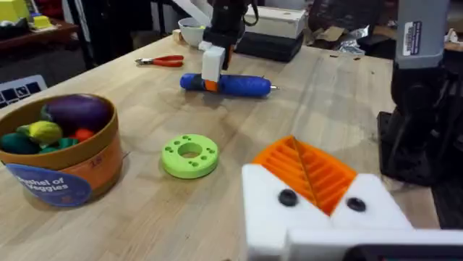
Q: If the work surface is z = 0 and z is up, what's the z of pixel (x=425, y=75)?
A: 0.145 m
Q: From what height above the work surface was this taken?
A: 0.283 m
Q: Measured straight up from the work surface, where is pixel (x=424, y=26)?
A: 0.205 m
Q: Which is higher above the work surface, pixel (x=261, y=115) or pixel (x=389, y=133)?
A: pixel (x=389, y=133)
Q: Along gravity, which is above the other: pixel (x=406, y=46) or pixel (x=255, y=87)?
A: pixel (x=406, y=46)
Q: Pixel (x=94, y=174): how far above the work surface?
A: 0.047 m
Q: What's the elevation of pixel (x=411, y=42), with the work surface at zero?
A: 0.183 m
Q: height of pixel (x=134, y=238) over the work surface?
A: 0.000 m
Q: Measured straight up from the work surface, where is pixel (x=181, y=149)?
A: 0.015 m
